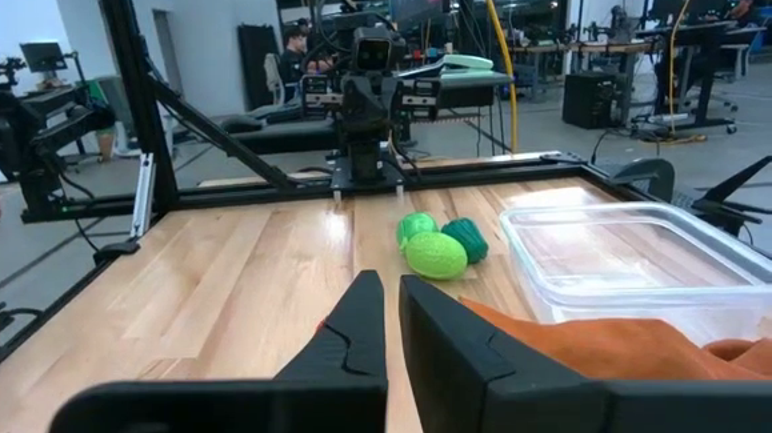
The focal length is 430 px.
in-hand camera vertical offset from the gripper's centerline to the orange cloth seen at (607, 348): Down by 11.2 centimetres
the orange cloth seen at (607, 348) range from camera: 26.4 centimetres
fingertip-to-orange cloth seen at (607, 348) lateral offset: Right by 15.2 centimetres
